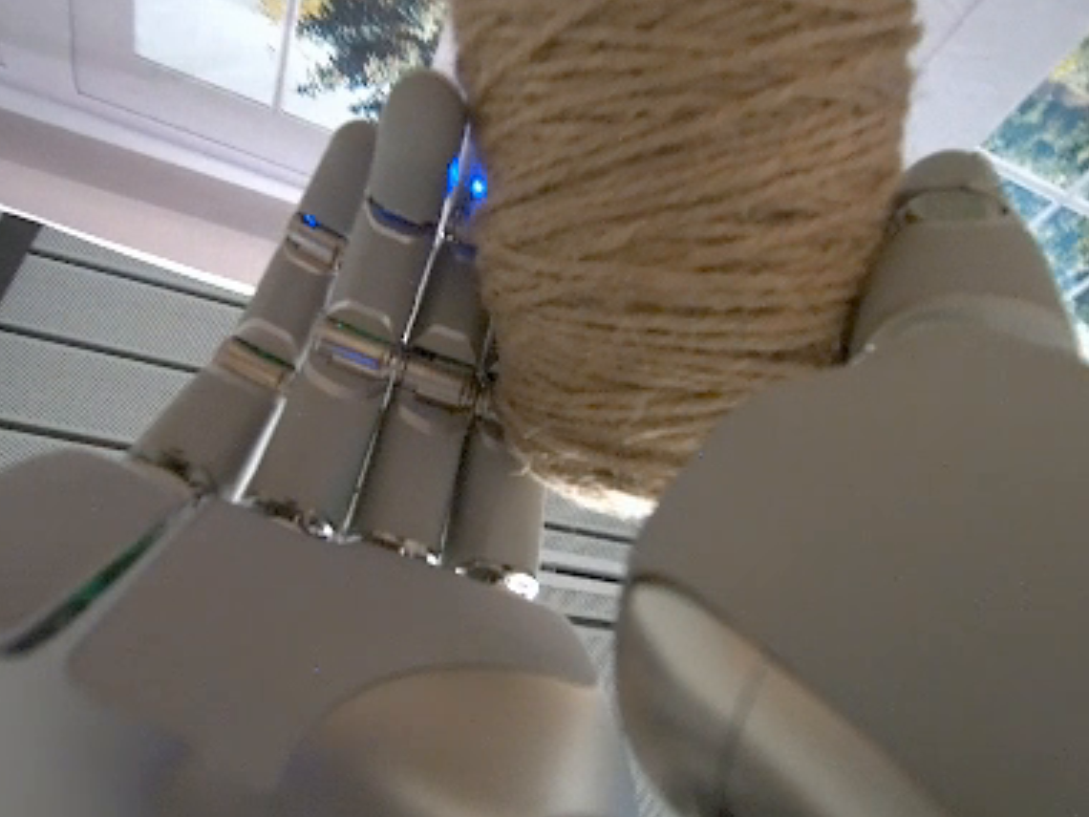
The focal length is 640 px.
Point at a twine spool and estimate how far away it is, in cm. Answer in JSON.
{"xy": [683, 1], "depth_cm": 7.9}
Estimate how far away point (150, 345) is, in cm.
137.3
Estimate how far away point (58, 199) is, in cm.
64.1
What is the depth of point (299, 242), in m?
0.115
